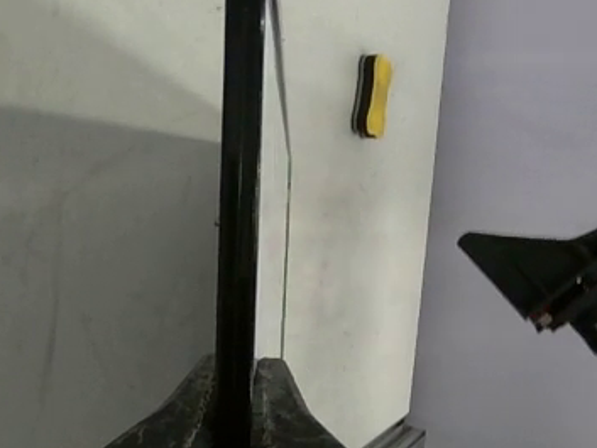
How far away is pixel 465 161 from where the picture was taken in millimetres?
880

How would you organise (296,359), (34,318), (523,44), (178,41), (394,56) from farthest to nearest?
(523,44) → (394,56) → (296,359) → (178,41) → (34,318)

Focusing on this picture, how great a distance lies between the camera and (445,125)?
0.892 meters

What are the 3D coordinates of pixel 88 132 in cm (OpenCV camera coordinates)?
(-10.6, -4.6, 33.7)

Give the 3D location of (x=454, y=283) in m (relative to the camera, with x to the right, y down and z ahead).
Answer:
(0.206, 0.080, 0.888)

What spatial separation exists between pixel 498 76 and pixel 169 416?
0.835 meters

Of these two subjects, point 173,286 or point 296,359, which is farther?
point 296,359

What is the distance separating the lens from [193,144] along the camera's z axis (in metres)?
0.414

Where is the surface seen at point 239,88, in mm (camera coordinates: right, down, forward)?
(-9, -20, 102)

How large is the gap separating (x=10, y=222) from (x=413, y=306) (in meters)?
0.614

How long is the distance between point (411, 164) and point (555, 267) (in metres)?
0.307

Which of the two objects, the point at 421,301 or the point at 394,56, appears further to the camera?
the point at 421,301

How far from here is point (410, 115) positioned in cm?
75.9

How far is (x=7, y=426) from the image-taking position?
11.87 inches

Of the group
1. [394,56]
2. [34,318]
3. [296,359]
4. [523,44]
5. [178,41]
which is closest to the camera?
[34,318]

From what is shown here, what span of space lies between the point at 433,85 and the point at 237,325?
76.5 centimetres

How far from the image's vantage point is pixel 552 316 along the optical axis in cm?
50.2

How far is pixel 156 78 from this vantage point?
14.94 inches

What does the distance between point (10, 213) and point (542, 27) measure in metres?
0.726

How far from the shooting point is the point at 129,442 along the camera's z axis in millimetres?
91

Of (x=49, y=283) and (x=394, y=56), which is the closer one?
(x=49, y=283)

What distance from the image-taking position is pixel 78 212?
0.335 meters

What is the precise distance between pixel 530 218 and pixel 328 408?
0.384 m
